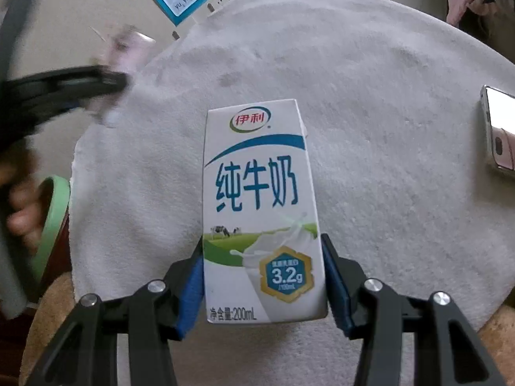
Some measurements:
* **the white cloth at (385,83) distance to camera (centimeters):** 16.7
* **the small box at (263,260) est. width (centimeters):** 4.9
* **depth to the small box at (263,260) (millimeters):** 94
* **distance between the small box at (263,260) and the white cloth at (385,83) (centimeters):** 16.5
